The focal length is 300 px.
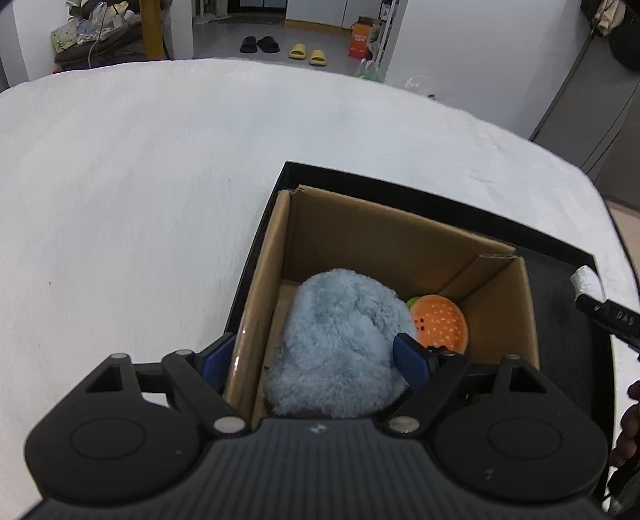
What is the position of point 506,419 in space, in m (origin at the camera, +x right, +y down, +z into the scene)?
(0.045, 0.036, 0.054)

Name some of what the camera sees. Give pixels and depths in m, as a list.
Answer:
- box (392, 240): 0.172 m
- fluffy toy (340, 344): 0.136 m
- burger toy (440, 328): 0.188 m
- blanket (140, 180): 0.282 m

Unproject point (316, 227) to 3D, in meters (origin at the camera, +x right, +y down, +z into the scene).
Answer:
(-0.001, -0.022, 0.171)

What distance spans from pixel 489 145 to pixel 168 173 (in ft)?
1.645

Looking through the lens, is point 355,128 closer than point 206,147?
No

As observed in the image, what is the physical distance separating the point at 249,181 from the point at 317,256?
0.503 feet

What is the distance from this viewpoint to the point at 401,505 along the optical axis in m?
0.037

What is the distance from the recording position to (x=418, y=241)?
6.67 inches

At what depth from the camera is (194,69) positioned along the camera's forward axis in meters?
0.439

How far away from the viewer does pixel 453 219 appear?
0.283 m

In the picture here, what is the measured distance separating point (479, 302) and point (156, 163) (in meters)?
0.353

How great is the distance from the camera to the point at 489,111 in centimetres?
123.6

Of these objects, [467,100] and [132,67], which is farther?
[467,100]

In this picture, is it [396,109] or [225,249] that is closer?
[225,249]

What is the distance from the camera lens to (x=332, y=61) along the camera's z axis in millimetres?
1529

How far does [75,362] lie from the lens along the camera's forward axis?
0.175 m

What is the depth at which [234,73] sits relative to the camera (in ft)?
1.437

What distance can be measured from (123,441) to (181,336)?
0.172 meters
